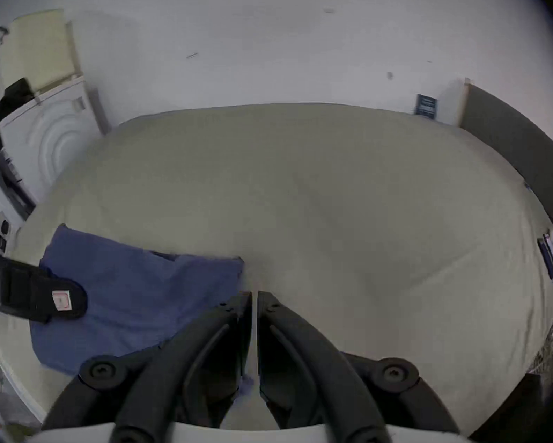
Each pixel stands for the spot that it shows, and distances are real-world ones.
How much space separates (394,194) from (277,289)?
0.923ft

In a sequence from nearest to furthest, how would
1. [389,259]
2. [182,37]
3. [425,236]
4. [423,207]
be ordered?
[389,259] < [425,236] < [423,207] < [182,37]

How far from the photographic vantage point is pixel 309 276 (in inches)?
9.09

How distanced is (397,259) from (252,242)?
204mm

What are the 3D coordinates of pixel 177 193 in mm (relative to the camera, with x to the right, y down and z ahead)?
(-182, -50, 331)

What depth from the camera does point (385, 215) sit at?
30.0 centimetres

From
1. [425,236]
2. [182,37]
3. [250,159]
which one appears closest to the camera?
[425,236]

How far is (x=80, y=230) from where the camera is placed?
25.5 centimetres

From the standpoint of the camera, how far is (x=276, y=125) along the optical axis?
1.849 feet

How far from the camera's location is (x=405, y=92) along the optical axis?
30.91 inches

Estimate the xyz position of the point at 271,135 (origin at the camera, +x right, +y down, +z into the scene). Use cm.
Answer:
(-1.0, -23.4, 50.4)

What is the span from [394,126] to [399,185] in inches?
16.67

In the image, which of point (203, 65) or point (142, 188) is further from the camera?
point (203, 65)

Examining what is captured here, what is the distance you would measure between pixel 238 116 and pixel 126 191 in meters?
0.484

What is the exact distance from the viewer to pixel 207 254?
0.809ft

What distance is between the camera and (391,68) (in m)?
0.697

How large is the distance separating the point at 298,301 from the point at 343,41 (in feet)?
3.357

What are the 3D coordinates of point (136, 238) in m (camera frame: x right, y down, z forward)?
(-0.217, 0.031, 0.257)

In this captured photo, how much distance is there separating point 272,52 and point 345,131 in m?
0.525

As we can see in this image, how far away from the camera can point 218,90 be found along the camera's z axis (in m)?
0.768

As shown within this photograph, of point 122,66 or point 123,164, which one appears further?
point 122,66

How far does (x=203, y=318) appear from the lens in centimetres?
6.9
